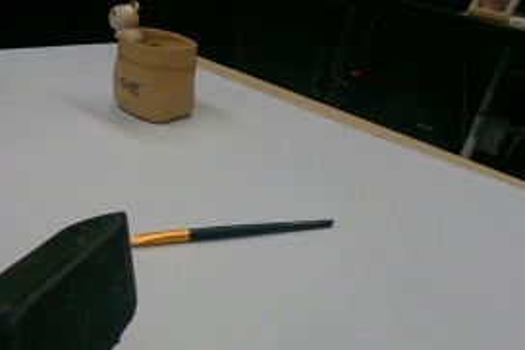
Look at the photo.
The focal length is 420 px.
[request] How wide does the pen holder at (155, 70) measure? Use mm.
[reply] Approximately 78 mm.
